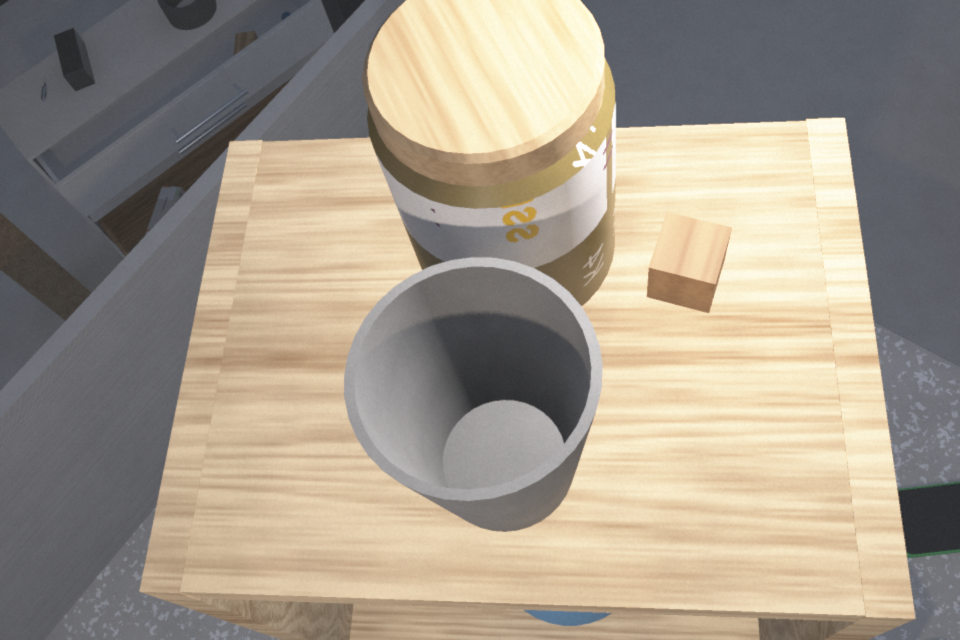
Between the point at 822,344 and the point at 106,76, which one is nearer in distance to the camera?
the point at 822,344

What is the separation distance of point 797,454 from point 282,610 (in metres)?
0.24

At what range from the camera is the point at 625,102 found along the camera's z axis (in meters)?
2.28

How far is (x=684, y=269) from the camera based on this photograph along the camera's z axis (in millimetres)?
322

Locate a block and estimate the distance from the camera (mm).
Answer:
(687, 262), 323 mm

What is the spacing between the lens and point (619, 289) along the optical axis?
34.9cm

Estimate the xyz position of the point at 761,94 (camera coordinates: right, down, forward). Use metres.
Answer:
(0.685, -0.549, 2.234)

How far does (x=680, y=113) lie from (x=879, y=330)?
1297mm

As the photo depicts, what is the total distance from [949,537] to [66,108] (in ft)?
5.34

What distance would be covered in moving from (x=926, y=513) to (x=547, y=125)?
0.87 m

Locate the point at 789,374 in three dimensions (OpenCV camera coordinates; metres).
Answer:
(0.110, 0.019, 0.326)

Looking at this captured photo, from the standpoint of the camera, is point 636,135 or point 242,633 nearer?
point 636,135

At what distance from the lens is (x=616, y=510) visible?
0.31m

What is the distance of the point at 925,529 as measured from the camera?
947mm

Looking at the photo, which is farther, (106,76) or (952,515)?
(106,76)

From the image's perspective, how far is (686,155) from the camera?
37.0cm

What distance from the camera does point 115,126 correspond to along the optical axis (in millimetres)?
1857

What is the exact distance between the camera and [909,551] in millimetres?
940
